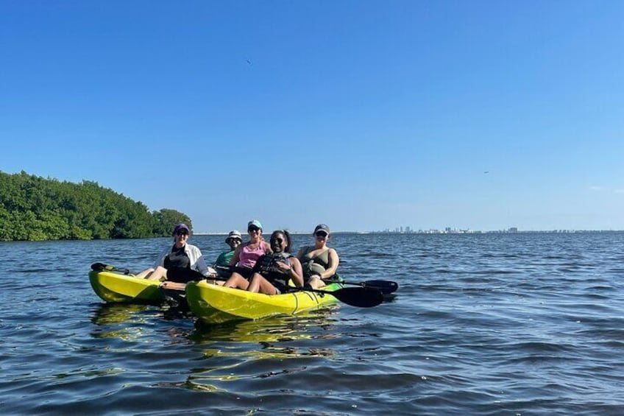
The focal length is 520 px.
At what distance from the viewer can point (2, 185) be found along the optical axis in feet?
209

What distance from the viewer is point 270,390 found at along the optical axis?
467cm

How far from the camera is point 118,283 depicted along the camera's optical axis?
9625 millimetres

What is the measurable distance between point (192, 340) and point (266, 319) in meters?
1.61

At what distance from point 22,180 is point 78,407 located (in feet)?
237

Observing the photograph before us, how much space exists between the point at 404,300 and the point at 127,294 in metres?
5.48

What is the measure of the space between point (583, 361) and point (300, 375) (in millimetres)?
3170

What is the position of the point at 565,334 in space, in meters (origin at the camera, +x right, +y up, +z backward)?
(3.47, -1.73, -7.17)

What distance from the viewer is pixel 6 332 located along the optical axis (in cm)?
715

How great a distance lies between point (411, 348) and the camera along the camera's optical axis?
640 cm

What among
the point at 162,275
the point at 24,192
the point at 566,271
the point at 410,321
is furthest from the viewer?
the point at 24,192

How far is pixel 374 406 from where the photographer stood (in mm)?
4285

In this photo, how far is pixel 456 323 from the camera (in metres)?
8.10

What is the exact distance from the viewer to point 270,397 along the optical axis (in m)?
4.47

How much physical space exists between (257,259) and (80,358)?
12.3 feet

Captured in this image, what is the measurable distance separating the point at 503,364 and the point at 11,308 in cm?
830

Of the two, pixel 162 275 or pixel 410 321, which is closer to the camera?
pixel 410 321

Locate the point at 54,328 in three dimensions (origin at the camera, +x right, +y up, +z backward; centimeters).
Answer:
(-367, -172, -748)

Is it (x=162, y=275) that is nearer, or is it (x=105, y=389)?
(x=105, y=389)

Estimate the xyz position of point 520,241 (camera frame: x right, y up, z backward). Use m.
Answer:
(26.85, -4.26, -67.44)

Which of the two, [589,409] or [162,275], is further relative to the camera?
[162,275]

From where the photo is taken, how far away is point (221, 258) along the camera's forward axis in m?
11.1

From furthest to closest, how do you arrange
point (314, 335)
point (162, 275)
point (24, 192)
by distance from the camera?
point (24, 192), point (162, 275), point (314, 335)
